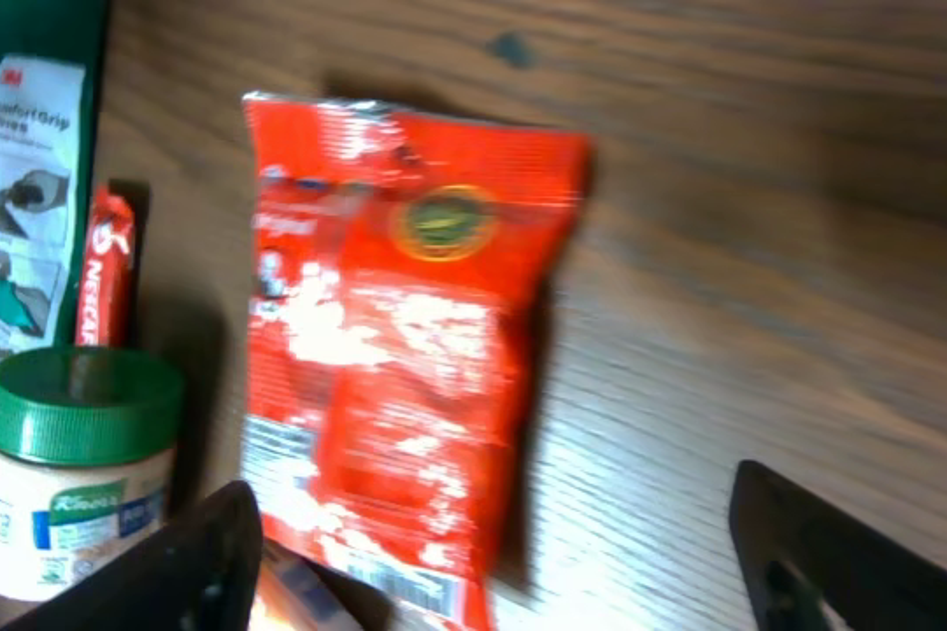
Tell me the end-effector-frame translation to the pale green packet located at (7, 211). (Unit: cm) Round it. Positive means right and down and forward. (-24, 0, 20)
